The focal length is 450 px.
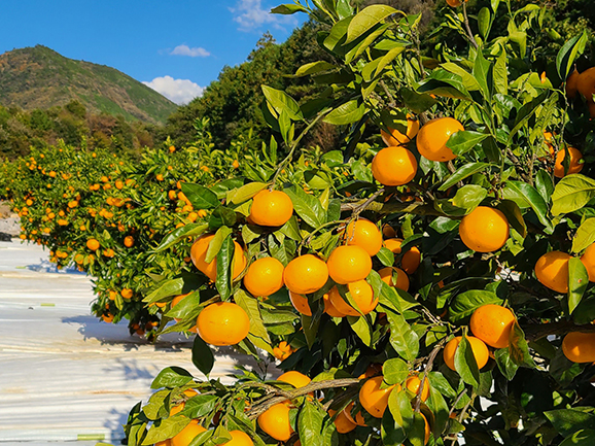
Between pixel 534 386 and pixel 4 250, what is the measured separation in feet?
26.5

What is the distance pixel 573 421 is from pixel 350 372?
37 cm

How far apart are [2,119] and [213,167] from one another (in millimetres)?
20910

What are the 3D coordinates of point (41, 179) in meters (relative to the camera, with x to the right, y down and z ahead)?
(-3.21, -0.54, 5.69)

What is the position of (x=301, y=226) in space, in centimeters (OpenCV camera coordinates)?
(0, 0, 50)

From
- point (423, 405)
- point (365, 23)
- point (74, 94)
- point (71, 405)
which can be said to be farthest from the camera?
point (74, 94)

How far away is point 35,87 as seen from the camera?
47484 millimetres

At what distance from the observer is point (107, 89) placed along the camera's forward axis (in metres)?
55.5

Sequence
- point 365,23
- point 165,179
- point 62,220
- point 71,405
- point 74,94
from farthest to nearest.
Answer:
point 74,94, point 62,220, point 165,179, point 71,405, point 365,23

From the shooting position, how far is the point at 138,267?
2923 mm

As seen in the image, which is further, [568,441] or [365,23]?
[365,23]

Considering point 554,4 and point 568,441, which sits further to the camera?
point 554,4

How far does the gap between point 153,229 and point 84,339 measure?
1314 millimetres

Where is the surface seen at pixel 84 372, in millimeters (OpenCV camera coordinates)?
(-1287, 905, 2730)

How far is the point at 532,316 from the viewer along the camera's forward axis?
26.3 inches

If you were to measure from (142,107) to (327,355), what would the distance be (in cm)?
6423

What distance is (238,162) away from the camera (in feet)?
9.92

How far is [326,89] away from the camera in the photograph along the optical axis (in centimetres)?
53

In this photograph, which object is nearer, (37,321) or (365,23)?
(365,23)

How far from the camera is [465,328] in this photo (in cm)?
52

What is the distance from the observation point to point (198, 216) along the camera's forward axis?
97.4 inches

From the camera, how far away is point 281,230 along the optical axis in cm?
48

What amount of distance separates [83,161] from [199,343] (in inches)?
184
